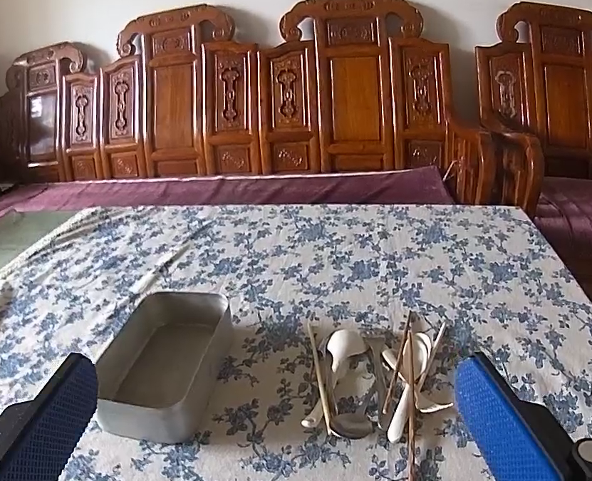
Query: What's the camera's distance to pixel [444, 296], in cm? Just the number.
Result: 61.3
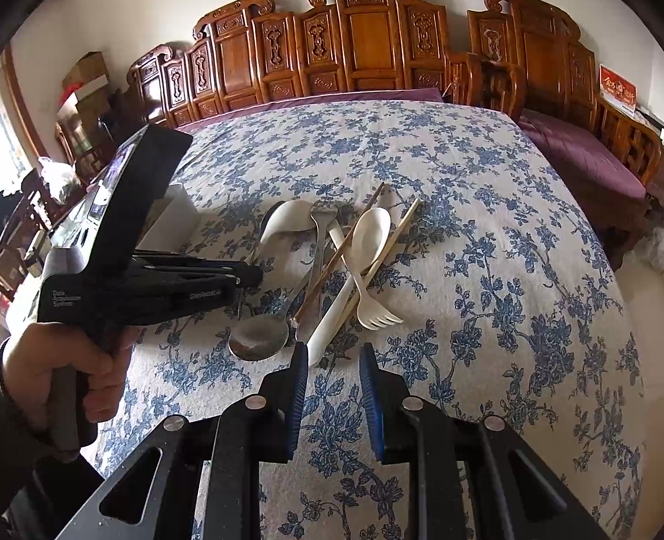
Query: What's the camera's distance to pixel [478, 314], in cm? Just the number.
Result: 18.8
